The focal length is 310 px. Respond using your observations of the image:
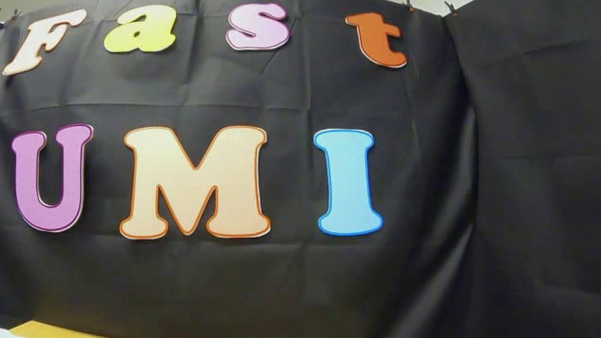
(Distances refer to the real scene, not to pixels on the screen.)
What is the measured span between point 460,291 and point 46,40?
65.87 inches

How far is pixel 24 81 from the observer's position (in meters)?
0.631

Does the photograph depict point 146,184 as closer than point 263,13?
Yes

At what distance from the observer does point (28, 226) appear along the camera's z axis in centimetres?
54.9

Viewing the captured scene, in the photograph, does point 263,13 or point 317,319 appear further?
point 263,13

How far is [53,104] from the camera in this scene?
2.096ft

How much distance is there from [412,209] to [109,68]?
0.986 metres

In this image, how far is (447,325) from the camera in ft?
2.431

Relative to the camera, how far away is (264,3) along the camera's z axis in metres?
0.966

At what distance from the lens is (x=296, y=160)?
2.558ft

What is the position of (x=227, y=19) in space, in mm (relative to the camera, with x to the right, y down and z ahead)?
(-220, -597, 910)

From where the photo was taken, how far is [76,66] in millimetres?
697

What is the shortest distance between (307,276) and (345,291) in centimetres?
11.4

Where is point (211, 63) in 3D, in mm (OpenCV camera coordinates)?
(-252, -371, 844)

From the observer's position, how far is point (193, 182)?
0.700 m

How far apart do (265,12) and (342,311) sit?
1.103 m

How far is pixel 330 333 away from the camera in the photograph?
27.27 inches

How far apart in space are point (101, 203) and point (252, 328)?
20.90 inches

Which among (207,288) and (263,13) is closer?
(207,288)

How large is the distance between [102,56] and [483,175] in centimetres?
126.2

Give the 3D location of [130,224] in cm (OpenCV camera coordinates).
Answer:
(-40.9, 14.3, 63.5)
